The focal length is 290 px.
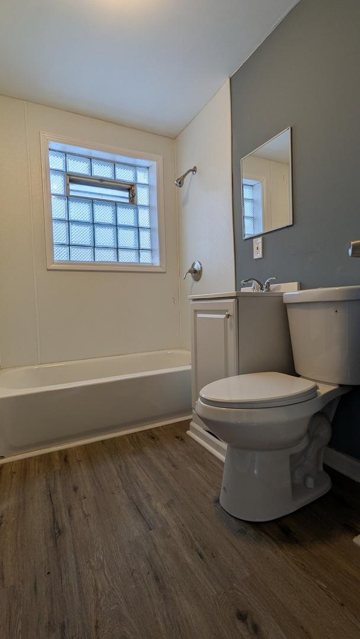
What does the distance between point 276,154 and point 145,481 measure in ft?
5.96

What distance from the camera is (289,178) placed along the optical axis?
1.54 m

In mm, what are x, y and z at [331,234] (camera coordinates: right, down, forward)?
(694, -388, 1346)

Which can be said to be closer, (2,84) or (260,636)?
(260,636)

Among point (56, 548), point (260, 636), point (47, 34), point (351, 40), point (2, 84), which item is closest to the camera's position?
point (260, 636)

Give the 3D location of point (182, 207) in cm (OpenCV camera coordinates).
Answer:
(2, -101, 265)

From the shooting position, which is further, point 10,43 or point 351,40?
point 10,43

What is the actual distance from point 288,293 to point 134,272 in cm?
153

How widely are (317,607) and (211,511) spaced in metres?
0.43

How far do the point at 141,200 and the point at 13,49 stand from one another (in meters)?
1.27

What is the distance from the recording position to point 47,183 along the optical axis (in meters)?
2.21

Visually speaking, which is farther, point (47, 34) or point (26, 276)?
point (26, 276)

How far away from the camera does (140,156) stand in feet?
8.36

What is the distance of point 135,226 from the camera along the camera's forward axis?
2707mm

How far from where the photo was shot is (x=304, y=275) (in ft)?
4.91

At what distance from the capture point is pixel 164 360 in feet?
8.53

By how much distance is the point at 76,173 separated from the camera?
7.89 feet

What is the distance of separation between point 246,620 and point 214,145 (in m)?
2.50

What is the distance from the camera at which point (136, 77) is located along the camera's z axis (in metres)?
1.96

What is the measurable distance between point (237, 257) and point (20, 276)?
5.12ft

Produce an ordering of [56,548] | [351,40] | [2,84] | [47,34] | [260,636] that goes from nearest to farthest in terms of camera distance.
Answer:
1. [260,636]
2. [56,548]
3. [351,40]
4. [47,34]
5. [2,84]

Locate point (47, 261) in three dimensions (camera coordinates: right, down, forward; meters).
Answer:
(-1.01, -0.44, 2.23)

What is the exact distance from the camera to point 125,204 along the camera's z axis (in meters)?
2.64
